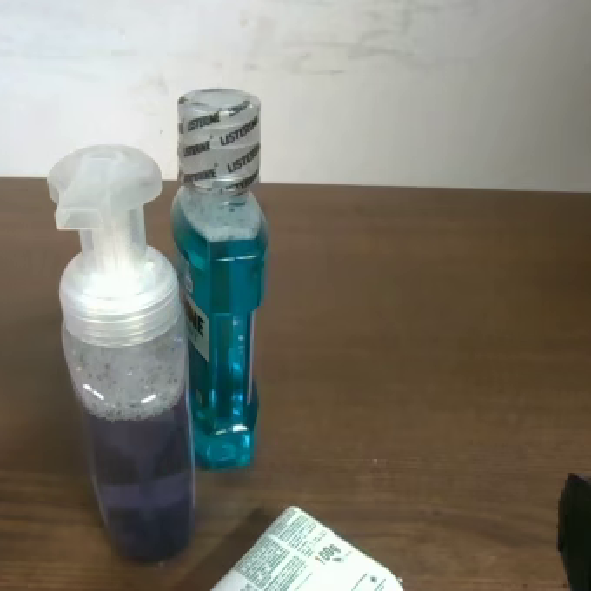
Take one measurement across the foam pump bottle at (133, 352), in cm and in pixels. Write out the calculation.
Actual size ≈ 4.1 cm
Edge pixels: (66, 359), (185, 348)
Apparent size = √((185 − 66)² + (359 − 348)²) = 120 px
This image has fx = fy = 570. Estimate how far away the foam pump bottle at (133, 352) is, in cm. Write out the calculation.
Depth = focal length × actual size ÷ apparent size = 570 × 4.1 ÷ 120 = 19.5 cm
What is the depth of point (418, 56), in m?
0.532
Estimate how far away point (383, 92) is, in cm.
55.2
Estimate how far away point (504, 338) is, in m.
0.386
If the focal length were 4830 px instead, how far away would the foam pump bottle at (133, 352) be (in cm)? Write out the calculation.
Depth = focal length × actual size ÷ apparent size = 4830 × 4.1 ÷ 120 = 165.0 cm
